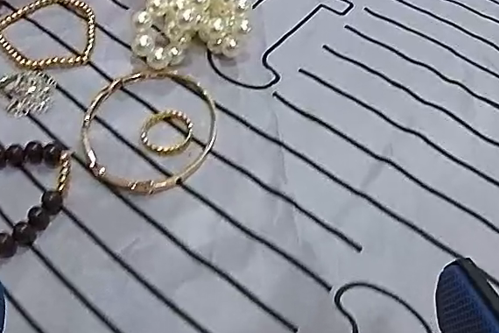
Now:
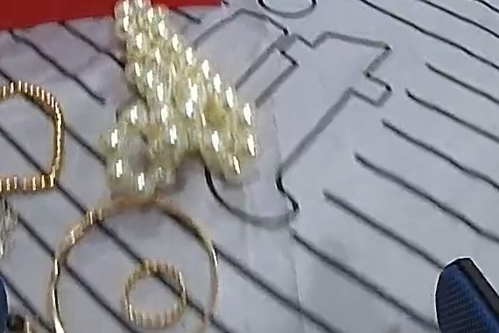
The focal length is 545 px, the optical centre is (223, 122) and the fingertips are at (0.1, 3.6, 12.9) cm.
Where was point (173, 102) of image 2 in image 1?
out of view
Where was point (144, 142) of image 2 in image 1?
[162, 27]
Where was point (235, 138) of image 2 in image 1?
[233, 22]
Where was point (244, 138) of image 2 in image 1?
[240, 21]
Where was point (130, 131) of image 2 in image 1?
[152, 15]
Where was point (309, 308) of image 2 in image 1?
[287, 143]
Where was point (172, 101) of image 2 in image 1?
out of view
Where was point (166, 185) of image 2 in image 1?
[177, 62]
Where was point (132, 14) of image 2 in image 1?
out of view
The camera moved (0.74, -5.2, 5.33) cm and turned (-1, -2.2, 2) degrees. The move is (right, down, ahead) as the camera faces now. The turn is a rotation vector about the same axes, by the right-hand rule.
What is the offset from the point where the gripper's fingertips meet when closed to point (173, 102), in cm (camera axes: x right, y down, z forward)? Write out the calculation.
Same point in image 1: out of view, so can't triangulate
Estimated depth ≈ 18.2 cm
Right of the camera = (x - centre x) × depth / focal length = (173 - 223) × 18.2 / 545 = -1.7 cm
Down from the camera = (y - centre y) × depth / focal length = (102 - 122) × 18.2 / 545 = -0.7 cm
Offset = (right, down, depth) - fingertips = (-1.7, -0.7, 18.2) - (0.1, 3.6, 12.9) = (-1.8, -4.3, 5.3) cm
Between the fingers? no
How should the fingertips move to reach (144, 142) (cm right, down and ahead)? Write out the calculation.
Same point in image 1: (162, 27)
Lens distortion: small
Without the rotation = (162, 27) rotated by (1, 2.2, -2) degrees = (180, 19)
Shift in y = 19 - 142 = -123 px
Pixels from centre = 19 - 122 = -103 px
Depth = (focal length × move down - pixels from centre × move ahead) / shift = (545 × (-5.2) - (-103) × 5.33) / (-123) = (-2834 - (-548.99)) / (-123) = -2285.01 / (-123) = 18.6 cm
Right of the camera = (x - centre x) × depth / focal length = (144 - 223) × 18.6 / 545 = -2.7 cm
Down from the camera = (y - centre y) × depth / focal length = (142 - 122) × 18.6 / 545 = 0.7 cm
Offset = (right, down, depth) - fingertips = (-2.7, 0.7, 18.6) - (0.1, 3.6, 12.9) = (-2.8, -2.9, 5.7) cm
Between the fingers? no
